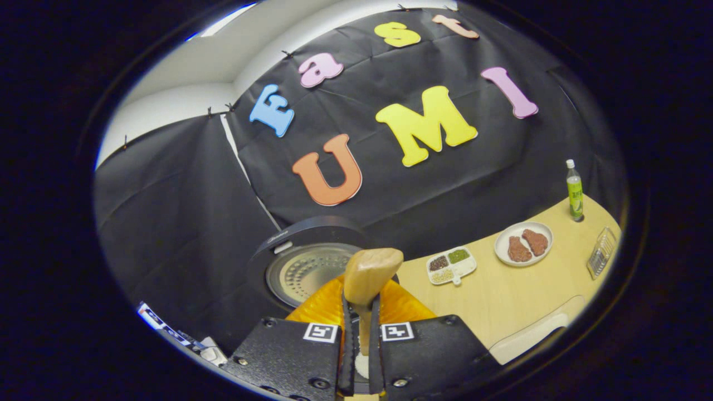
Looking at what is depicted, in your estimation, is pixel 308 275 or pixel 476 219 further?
pixel 476 219

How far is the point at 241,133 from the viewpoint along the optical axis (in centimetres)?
82.4

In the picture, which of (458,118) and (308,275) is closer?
(308,275)

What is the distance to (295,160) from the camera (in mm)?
795

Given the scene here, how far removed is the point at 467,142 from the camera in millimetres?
578

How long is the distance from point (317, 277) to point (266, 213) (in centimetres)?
77.1

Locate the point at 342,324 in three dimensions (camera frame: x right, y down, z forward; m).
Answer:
(-0.007, 0.069, 0.071)

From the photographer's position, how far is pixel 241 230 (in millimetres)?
754

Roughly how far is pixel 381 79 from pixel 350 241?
2.520 ft

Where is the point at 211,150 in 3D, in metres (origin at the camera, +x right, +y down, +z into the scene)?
(-0.826, -0.349, 0.719)

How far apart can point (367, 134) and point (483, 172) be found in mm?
521

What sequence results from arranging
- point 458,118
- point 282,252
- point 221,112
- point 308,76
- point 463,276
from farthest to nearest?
point 221,112
point 308,76
point 458,118
point 463,276
point 282,252

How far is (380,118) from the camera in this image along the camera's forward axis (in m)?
0.661

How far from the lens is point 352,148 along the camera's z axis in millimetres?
725

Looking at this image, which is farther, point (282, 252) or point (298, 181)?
point (298, 181)

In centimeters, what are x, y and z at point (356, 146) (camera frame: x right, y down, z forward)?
(0.0, -27.6, 71.9)

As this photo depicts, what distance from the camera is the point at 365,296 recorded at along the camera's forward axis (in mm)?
95

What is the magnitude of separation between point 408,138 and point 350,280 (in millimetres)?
700

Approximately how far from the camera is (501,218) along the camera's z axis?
60.6 cm

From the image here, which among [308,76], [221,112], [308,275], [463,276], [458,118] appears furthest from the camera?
[221,112]

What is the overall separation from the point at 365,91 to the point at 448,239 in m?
0.830

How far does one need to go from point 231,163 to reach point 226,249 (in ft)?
1.737

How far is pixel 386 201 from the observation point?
74.2 centimetres
